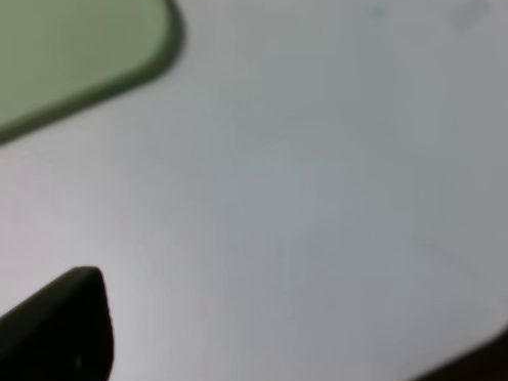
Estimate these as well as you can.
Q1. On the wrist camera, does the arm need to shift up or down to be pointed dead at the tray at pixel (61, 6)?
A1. up

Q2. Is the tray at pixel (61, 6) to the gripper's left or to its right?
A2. left

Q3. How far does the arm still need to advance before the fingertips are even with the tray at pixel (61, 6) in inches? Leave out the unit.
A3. 9.8

